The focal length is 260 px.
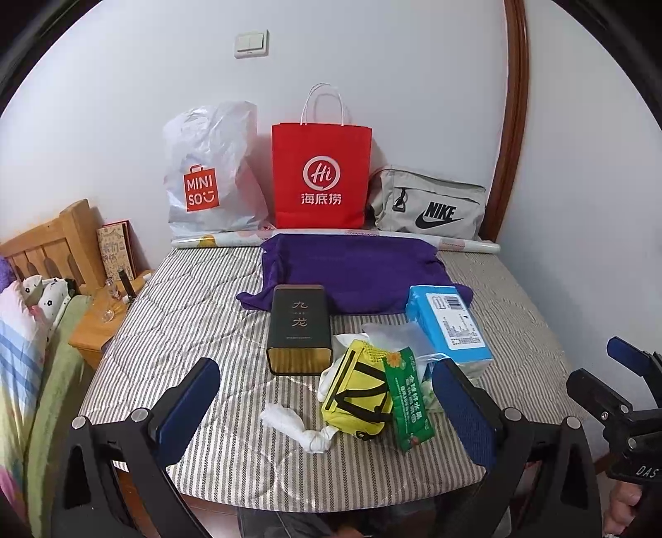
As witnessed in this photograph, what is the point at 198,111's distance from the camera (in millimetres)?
405

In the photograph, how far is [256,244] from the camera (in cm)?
56.5

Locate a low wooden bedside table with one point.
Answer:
(95, 331)

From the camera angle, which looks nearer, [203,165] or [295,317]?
[295,317]

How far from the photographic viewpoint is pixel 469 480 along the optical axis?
8.18 inches

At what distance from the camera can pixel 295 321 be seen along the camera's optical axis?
0.322 m

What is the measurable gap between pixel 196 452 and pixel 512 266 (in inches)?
37.40

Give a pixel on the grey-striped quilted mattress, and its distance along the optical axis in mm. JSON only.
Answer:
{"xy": [174, 315], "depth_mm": 396}

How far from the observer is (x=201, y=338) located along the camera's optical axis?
364 millimetres

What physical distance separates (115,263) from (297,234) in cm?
72.0

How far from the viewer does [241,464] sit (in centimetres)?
22.6

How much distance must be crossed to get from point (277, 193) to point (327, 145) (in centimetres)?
16.8

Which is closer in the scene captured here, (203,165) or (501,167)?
(203,165)

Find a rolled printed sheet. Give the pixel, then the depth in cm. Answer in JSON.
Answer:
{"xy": [224, 240], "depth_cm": 55.5}

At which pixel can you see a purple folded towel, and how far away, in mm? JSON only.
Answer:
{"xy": [356, 269], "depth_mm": 521}

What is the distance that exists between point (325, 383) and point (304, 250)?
13.04 inches

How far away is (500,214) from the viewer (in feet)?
2.340

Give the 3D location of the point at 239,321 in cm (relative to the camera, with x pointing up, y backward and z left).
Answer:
(-5.6, -40.2, 14.4)

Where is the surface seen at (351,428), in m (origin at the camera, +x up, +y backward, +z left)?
(-0.152, -0.245, -0.027)

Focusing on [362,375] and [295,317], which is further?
[295,317]

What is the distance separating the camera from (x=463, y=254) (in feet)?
2.025
